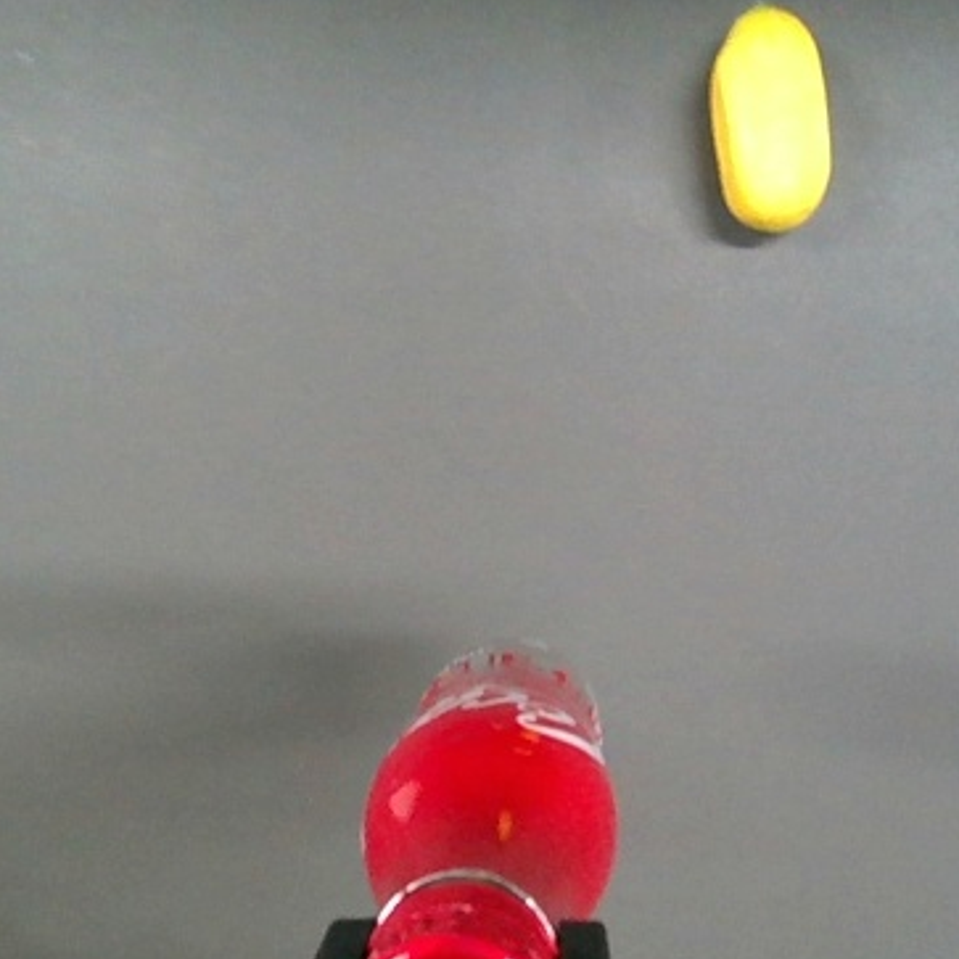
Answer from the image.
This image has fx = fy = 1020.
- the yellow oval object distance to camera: 40.5cm
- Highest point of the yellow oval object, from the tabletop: 5.2cm
